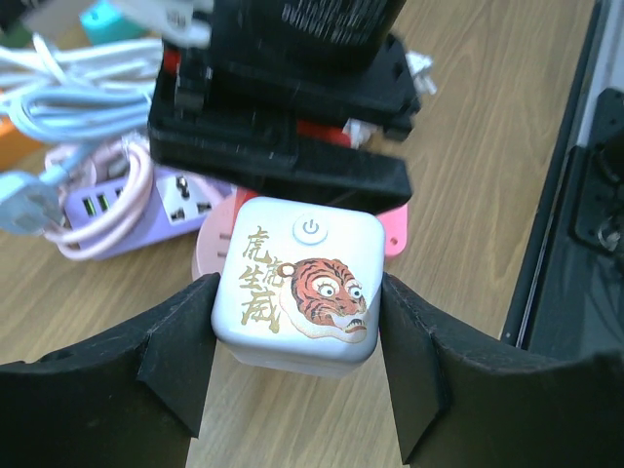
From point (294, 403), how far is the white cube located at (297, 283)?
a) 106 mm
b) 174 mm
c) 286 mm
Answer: b
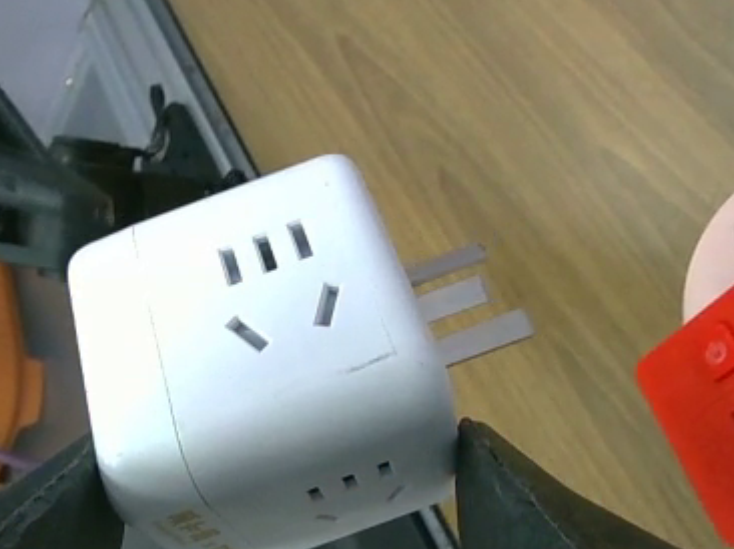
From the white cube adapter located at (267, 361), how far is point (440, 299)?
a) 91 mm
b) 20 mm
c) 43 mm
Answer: c
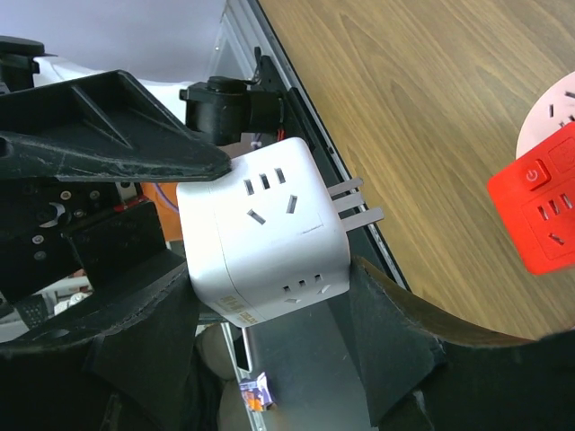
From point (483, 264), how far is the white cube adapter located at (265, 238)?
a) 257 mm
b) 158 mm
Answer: a
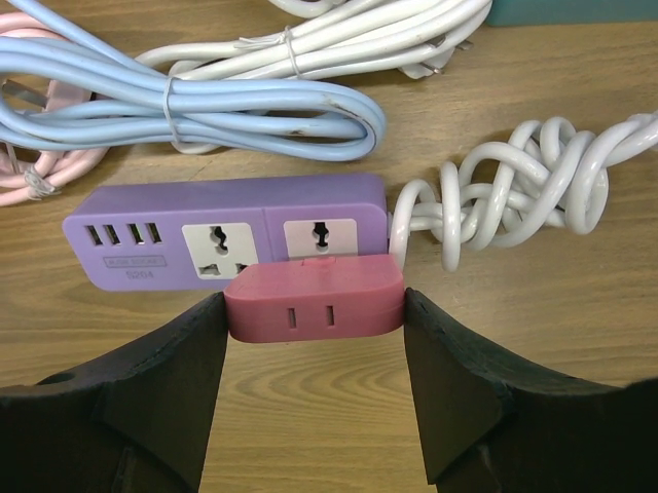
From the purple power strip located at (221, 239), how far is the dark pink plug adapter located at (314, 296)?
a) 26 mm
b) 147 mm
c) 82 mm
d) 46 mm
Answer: c
